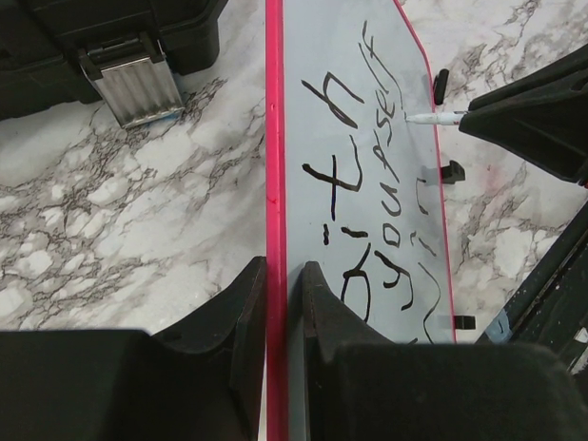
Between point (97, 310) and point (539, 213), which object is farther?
point (539, 213)

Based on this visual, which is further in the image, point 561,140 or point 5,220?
point 5,220

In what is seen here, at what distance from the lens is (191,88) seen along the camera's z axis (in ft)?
1.286

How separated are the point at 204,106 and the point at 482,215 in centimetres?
31.8

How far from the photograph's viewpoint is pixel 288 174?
0.474ft

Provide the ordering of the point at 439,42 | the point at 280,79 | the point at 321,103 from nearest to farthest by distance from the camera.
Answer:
the point at 280,79, the point at 321,103, the point at 439,42

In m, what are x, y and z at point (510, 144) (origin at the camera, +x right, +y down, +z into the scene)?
(0.146, -0.051, 0.247)

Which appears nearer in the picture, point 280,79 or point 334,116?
point 280,79

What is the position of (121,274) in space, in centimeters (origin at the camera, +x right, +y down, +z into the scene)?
(-16.3, 5.1, 35.1)

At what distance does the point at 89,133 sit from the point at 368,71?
287 mm

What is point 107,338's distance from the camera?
0.034 meters

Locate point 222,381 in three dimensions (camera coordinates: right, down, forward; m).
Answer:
(-0.012, 0.026, 0.060)

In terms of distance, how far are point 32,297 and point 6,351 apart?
14.89 inches

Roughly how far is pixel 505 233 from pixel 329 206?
31.1 cm

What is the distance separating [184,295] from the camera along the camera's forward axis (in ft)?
1.157

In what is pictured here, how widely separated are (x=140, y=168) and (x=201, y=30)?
14.5 cm

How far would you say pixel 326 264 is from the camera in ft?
0.523

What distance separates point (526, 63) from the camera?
0.439 m

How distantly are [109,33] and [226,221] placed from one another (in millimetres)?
182

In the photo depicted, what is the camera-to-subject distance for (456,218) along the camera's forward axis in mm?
393

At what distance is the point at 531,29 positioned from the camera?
448mm

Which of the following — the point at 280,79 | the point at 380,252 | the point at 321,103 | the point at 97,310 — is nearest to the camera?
the point at 280,79

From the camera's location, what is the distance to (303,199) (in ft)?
0.495
